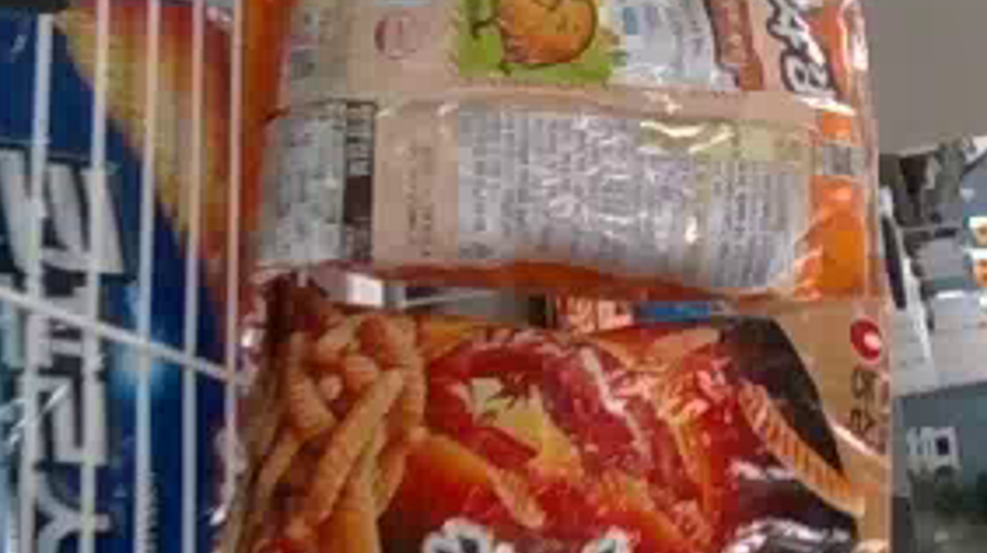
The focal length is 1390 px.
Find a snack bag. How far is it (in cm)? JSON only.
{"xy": [579, 96], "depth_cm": 43.5}
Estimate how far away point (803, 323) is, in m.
0.45
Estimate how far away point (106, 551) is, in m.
0.43
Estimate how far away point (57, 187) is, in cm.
42.8
